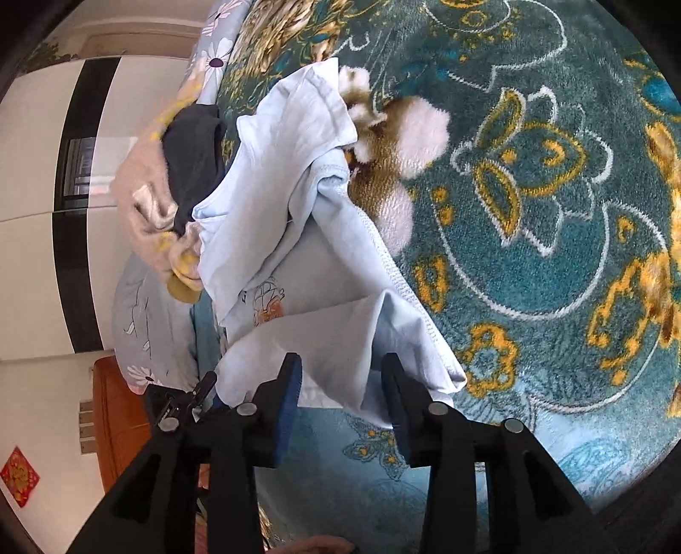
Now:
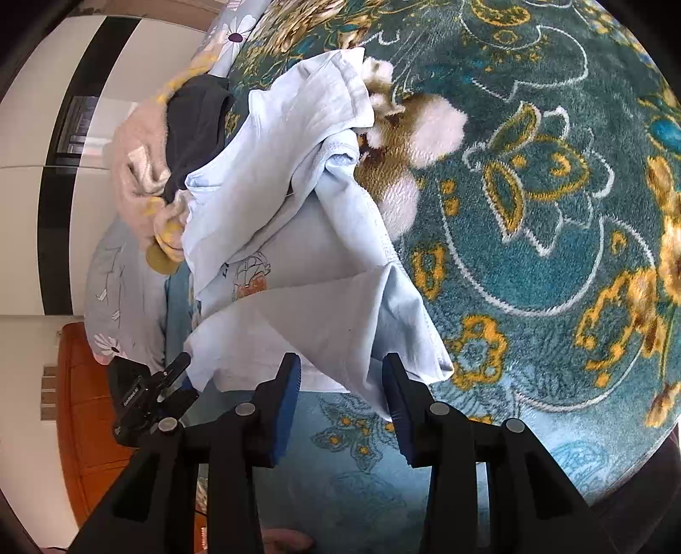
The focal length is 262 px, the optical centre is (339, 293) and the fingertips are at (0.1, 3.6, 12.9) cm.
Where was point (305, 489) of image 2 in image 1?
[342, 498]
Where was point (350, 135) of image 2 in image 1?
[335, 154]
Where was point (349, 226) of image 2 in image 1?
[348, 249]
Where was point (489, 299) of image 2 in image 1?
[494, 307]
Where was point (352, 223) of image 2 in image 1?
[351, 245]
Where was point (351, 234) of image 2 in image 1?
[351, 257]
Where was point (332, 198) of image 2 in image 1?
[329, 222]
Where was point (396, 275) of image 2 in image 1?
[391, 299]
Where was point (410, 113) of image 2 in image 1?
[392, 120]
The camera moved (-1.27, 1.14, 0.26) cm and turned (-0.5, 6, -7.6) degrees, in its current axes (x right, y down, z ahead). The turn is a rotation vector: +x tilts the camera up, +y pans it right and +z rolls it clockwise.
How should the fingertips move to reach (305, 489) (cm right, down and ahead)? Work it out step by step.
Match in image 1: (342, 498)
Lens distortion: too large to triangulate
Depth ≈ 21.2 cm
Right of the camera ≈ -3.5 cm
Down from the camera ≈ 20.1 cm
From the fingertips = (right, down, depth) - fingertips = (-3.5, 20.1, 21.2) - (0.1, 3.6, 12.9) = (-3.6, 16.5, 8.3) cm
Between the fingers? no
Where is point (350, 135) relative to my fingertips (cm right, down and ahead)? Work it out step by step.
Match in image 1: (335, 154)
Lens distortion: large, but it has little effect on this depth
With the camera's turn undone = (335, 154) rotated by (0.5, -6, 7.6) degrees = (326, 149)
Disparity in x = 326 - 350 = -24 px
Pixels from centre = 326 - 339 = -13 px
Depth = (focal length * move right - pixels from centre * move ahead) / disparity = (262 * (-1.27) - (-13) * 0.26) / (-24) = (-332.74 - (-3.38)) / (-24) = -329.36 / (-24) = 13.7 cm
Right of the camera ≈ 0.6 cm
Down from the camera ≈ -9.5 cm
From the fingertips = (right, down, depth) - fingertips = (0.6, -9.5, 13.7) - (0.1, 3.6, 12.9) = (0.5, -13.1, 0.8) cm
Between the fingers? no
